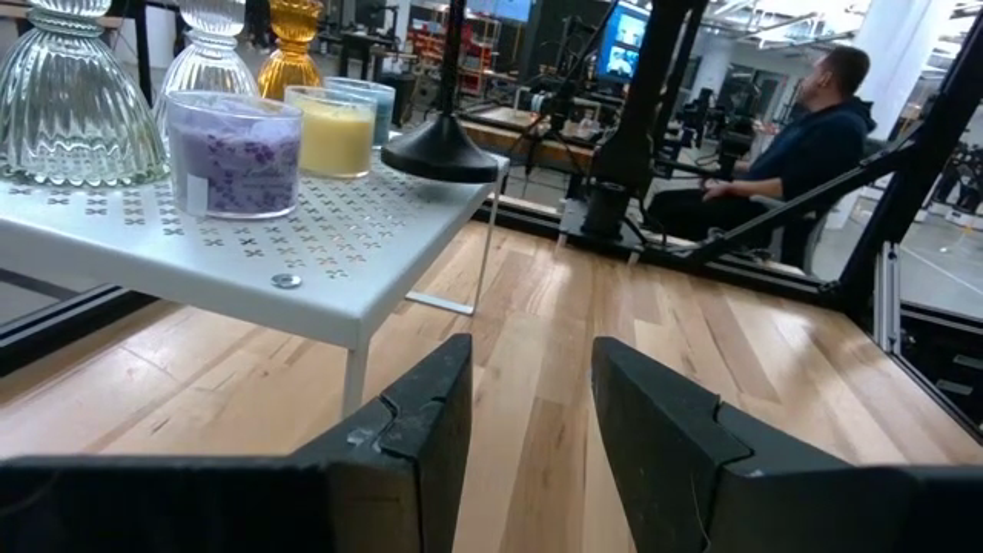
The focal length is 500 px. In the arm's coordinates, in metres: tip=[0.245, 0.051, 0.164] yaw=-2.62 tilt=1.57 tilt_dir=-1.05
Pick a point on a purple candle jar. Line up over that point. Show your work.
Purple candle jar: at (234, 132)
Spot straight below the gripper: below the picture
Offset right in the picture ≈ -0.124 m
Offset up in the picture ≈ 0.117 m
Picture right, in the arm's axes = (cos(yaw), sin(yaw)) = (cos(-2.62), sin(-2.62)) = (-0.867, -0.498)
Picture up, in the arm's axes = (-sin(yaw), cos(yaw)) = (0.498, -0.867)
Move = offset right × picture right + offset up × picture up = -0.124 × (-0.867, -0.498) + 0.117 × (0.498, -0.867) = (0.166, -0.040) m
Goal = tip + move = (0.245, 0.051) + (0.166, -0.040) = (0.411, 0.011) m
Length of the move = √(0.166² + (-0.040)²) = 0.171 m
Lined up already (within 0.02 m)? 0.171 ≥ 0.02, so no
